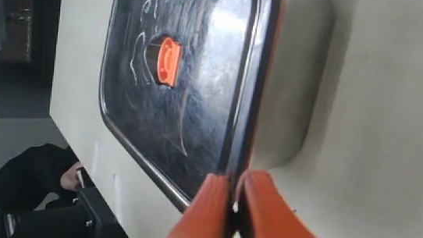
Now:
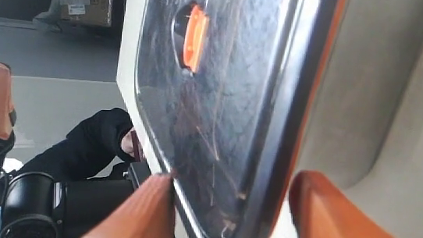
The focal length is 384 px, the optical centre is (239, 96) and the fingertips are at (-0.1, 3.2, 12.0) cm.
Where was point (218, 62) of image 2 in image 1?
[194, 76]
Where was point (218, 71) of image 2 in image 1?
[195, 82]
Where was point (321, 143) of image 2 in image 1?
[267, 128]
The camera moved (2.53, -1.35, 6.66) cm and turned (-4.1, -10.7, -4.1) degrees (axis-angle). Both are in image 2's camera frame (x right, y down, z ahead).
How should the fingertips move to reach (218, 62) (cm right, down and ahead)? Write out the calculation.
Match in image 1: (194, 76)
Lens distortion: small
Without the rotation = (194, 76) rotated by (4.1, 10.7, 4.1) degrees = (268, 48)
Parallax in x = 268 - 218 = 50 px
Pixels from centre = 268 - 239 = 29 px
Depth = (focal length · move right - pixels from centre · move ahead) / parallax = (384 · 2.53 - 29 · 6.66) / 50 = (971.52 - 193.14) / 50 = 778.38 / 50 = 15.6 cm
Right of the camera = (x - centre x) · depth / focal length = (218 - 239) · 15.6 / 384 = -0.9 cm
Down from the camera = (y - centre y) · depth / focal length = (62 - 96) · 15.6 / 384 = -1.4 cm
From the fingertips = (right, down, depth) - fingertips = (-0.9, -1.4, 15.6) - (-0.1, 3.2, 12.0) = (-0.8, -4.6, 3.6) cm
Between the fingers? no
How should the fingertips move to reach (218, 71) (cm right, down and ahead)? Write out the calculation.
Match in image 1: (195, 82)
Lens distortion: small
Without the rotation = (195, 82) rotated by (4.1, 10.7, 4.1) degrees = (269, 54)
Parallax in x = 269 - 218 = 51 px
Pixels from centre = 269 - 239 = 30 px
Depth = (focal length · move right - pixels from centre · move ahead) / parallax = (384 · 2.53 - 30 · 6.66) / 51 = (971.52 - 199.8) / 51 = 771.72 / 51 = 15.1 cm
Right of the camera = (x - centre x) · depth / focal length = (218 - 239) · 15.1 / 384 = -0.8 cm
Down from the camera = (y - centre y) · depth / focal length = (71 - 96) · 15.1 / 384 = -1.0 cm
From the fingertips = (right, down, depth) - fingertips = (-0.8, -1.0, 15.1) - (-0.1, 3.2, 12.0) = (-0.7, -4.2, 3.1) cm
Between the fingers? no
